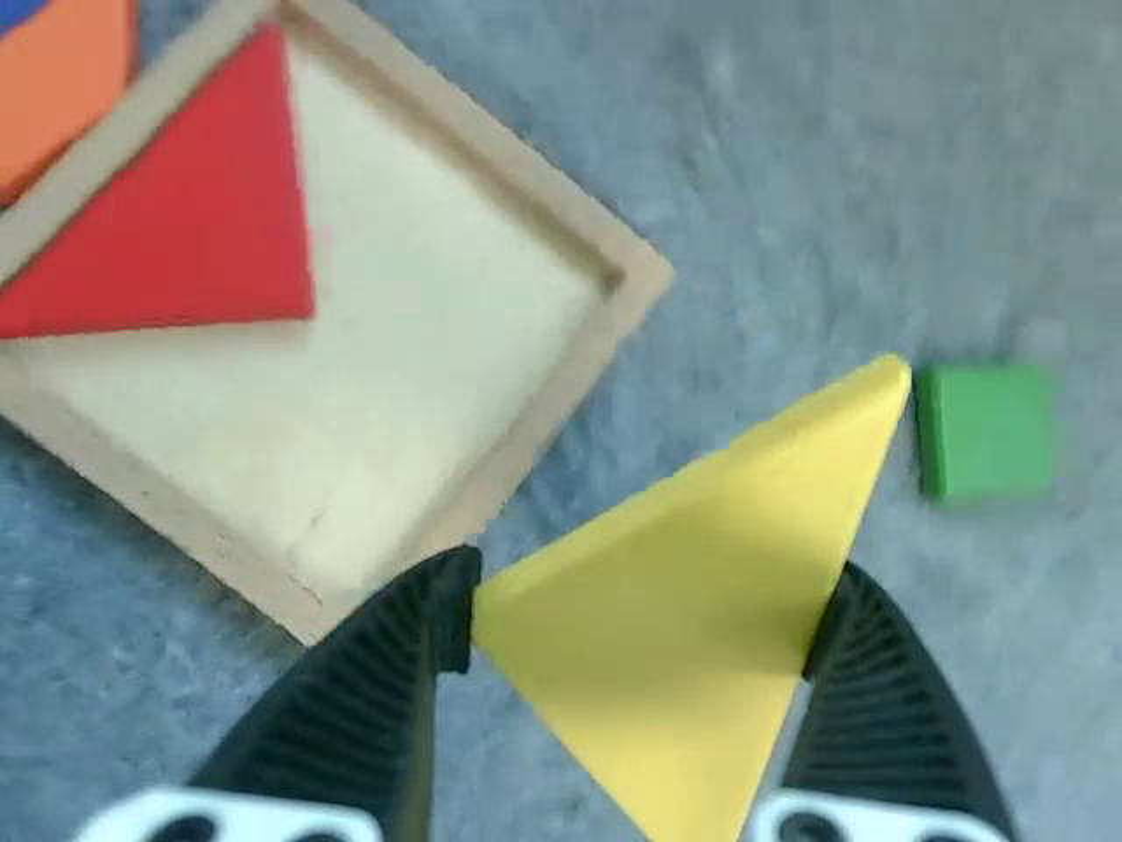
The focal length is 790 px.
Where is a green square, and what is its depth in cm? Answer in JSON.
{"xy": [987, 437], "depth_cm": 20.7}
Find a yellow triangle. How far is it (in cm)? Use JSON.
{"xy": [653, 632], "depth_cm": 10.8}
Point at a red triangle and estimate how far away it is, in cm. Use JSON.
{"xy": [193, 237], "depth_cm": 17.1}
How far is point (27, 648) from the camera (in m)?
0.164
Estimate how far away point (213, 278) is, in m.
0.171
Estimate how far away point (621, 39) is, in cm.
20.4
